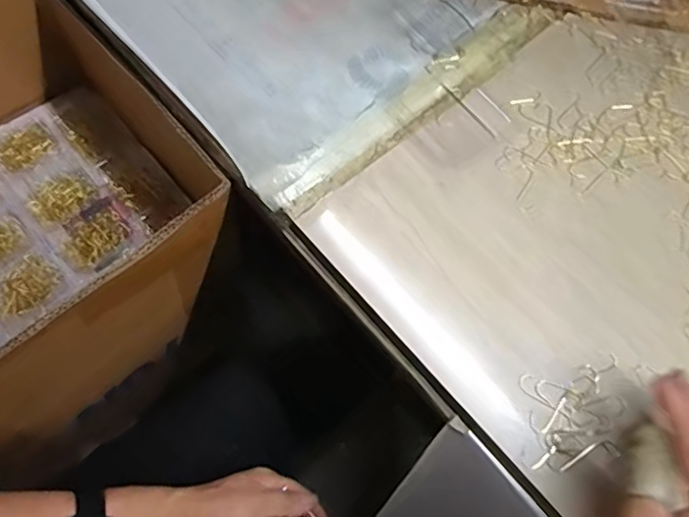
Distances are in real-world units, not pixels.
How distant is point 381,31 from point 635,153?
0.783 ft

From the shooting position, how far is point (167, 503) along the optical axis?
429mm

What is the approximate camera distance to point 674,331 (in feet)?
1.40

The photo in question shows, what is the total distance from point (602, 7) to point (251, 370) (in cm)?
55.1

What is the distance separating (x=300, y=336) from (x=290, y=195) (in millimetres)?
317

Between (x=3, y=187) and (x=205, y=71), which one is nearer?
(x=205, y=71)

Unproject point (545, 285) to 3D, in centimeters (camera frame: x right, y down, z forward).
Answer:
(14.6, 1.9, 42.5)

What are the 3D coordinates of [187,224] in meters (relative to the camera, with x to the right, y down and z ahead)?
(-0.128, -0.028, 0.435)

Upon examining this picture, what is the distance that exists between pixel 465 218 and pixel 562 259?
0.251 feet

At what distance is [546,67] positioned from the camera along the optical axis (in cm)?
51.1

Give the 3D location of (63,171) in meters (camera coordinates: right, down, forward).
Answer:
(-0.317, -0.098, 0.591)

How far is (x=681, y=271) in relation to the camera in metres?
0.45

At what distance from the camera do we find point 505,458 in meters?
0.39

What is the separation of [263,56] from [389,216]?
0.18 meters

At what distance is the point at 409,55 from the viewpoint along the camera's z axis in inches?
19.51

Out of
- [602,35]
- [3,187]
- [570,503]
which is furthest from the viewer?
[3,187]

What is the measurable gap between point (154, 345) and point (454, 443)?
0.36m

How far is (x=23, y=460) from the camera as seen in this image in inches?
22.73

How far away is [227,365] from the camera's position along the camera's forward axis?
70.3cm

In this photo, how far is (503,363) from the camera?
1.327 feet

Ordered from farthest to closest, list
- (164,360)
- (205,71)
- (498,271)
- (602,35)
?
1. (164,360)
2. (602,35)
3. (205,71)
4. (498,271)

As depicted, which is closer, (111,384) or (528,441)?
(528,441)

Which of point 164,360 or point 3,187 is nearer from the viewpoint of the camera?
point 3,187
